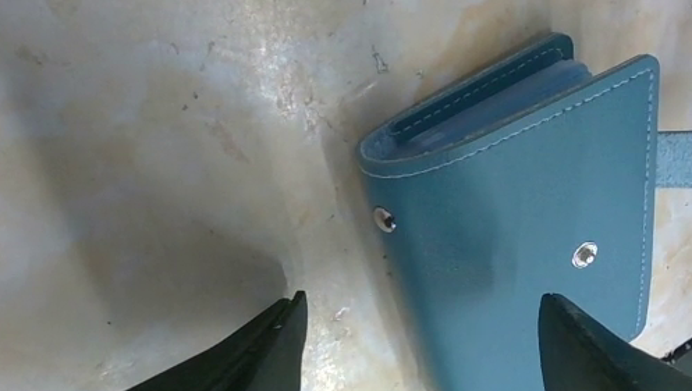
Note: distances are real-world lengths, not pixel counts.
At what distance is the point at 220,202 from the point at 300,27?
4.1 centimetres

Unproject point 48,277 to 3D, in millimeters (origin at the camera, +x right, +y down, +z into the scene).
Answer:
(-57, 16, 123)

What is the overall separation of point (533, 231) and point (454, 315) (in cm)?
3.0

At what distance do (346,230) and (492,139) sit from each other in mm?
46

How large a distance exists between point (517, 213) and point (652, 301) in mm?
154

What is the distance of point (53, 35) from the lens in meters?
0.108

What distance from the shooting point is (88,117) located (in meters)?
0.116

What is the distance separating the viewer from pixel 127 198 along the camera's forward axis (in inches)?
4.89

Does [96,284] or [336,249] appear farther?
[336,249]

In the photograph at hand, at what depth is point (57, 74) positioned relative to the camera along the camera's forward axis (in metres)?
0.111

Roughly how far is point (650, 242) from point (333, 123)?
0.101m

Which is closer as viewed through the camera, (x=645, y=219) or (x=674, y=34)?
(x=645, y=219)

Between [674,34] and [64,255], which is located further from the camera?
[674,34]

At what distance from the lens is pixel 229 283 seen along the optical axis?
143 mm

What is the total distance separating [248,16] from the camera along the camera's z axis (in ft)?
0.402

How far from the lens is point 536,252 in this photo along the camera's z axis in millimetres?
150

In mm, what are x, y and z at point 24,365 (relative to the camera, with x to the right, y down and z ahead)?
(-64, 34, 127)

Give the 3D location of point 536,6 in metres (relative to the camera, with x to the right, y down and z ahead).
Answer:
(0.051, -0.050, 0.157)

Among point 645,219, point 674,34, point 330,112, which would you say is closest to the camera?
point 330,112

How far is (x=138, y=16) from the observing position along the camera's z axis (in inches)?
4.46

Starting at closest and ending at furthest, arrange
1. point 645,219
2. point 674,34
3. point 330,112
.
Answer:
1. point 330,112
2. point 645,219
3. point 674,34

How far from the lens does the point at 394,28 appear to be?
13.9 centimetres

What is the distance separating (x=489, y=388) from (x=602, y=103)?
90 mm
